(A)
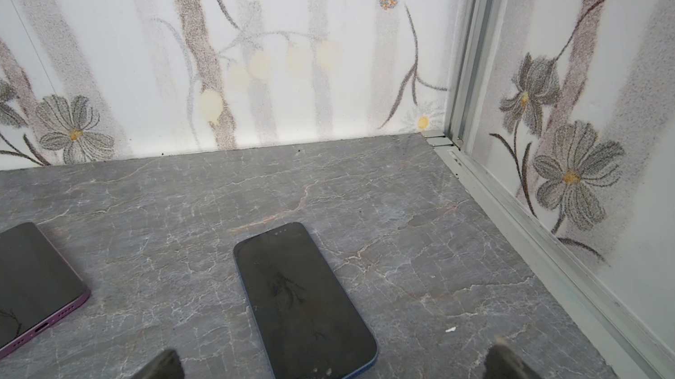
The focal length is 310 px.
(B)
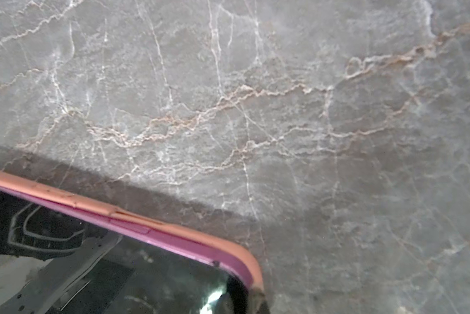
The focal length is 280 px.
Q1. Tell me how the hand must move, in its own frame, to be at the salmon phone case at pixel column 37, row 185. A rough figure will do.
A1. left: 9 cm, up: 2 cm, forward: 5 cm

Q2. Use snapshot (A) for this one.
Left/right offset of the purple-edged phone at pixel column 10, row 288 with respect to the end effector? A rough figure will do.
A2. left: 27 cm

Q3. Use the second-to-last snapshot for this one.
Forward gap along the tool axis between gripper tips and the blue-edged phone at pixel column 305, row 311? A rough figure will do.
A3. around 11 cm

